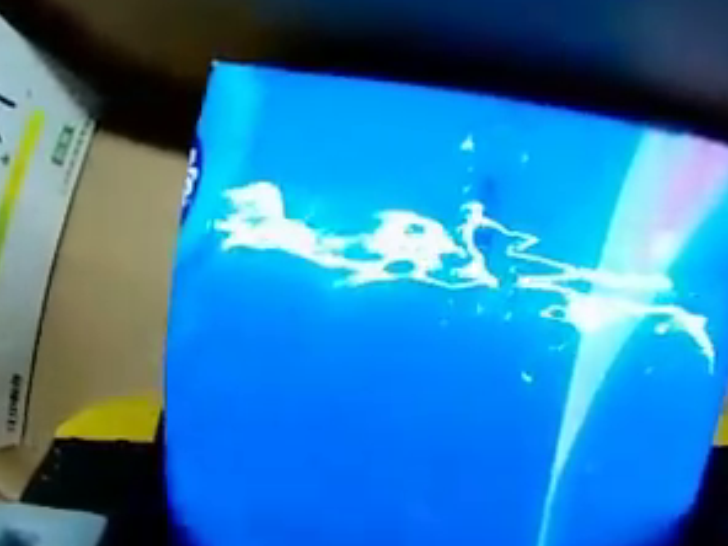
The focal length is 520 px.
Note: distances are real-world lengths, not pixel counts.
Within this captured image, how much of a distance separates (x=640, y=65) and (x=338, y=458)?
0.072 m

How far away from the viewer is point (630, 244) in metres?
0.069

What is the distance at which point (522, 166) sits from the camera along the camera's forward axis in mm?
72

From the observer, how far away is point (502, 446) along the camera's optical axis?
70 mm

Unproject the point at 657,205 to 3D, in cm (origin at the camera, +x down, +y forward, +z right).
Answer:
(-0.9, 6.9, 4.4)

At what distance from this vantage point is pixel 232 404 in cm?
7.5

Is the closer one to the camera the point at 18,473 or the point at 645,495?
the point at 645,495

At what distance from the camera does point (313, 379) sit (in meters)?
0.073

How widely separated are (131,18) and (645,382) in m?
0.112

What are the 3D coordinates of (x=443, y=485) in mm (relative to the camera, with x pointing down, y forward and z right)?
(32, 71, 11)

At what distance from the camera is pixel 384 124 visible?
0.075 m

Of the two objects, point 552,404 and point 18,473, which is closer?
point 552,404

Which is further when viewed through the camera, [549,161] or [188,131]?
[188,131]

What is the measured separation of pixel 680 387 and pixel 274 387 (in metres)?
0.061

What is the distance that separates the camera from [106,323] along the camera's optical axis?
134 mm

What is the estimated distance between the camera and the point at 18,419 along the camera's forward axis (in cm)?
13.2

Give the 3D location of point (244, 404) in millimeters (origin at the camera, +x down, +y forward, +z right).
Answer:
(20, 74, -18)

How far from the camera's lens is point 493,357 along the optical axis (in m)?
0.070

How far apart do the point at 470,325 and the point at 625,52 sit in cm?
4.4

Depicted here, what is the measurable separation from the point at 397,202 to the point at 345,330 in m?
0.019

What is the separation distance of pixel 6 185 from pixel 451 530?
0.124m
